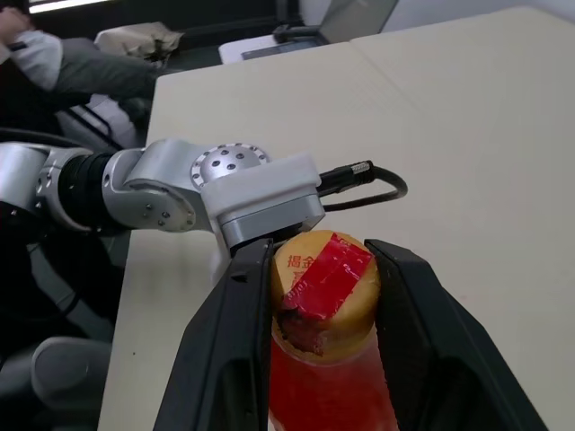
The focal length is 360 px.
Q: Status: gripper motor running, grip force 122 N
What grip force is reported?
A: 122 N
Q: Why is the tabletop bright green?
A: The tabletop isn't green; it's a pale cream colour.
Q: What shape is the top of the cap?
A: Round
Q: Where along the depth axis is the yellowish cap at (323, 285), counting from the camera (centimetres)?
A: 8 centimeters.
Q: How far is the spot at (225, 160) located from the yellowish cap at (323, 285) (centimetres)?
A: 17 centimeters.
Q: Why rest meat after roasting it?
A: Resting lets the juices settle, so less runs out when it's cut.
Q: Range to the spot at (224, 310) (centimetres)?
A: 7 centimeters.
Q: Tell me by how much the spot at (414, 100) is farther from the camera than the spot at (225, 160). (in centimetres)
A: 32 centimeters.
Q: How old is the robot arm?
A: Can't tell from the photo.
